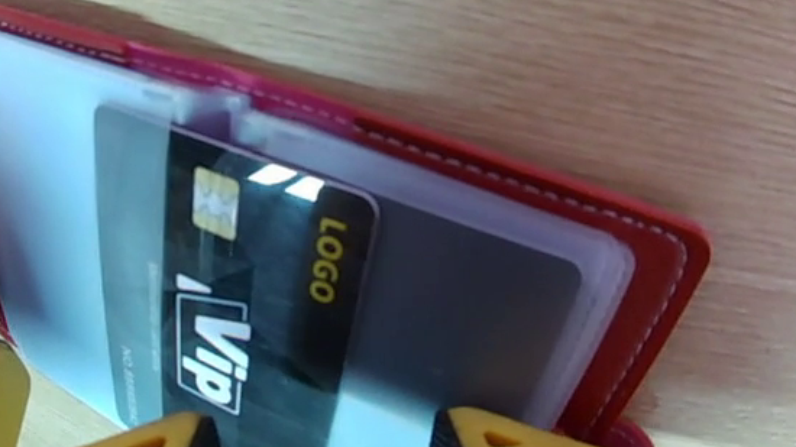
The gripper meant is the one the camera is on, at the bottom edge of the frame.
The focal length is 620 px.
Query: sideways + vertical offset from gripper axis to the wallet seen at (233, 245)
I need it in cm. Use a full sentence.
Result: The in-plane displacement from the gripper axis to the wallet seen at (233, 245) amounts to 1.6 cm left and 2.3 cm up.
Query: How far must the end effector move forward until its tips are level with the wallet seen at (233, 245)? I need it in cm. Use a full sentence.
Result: The remaining forward travel before the fingers are even with the wallet is 2.3 cm.
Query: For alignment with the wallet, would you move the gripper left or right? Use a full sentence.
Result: The lateral correction needed for the wallet is to the left.
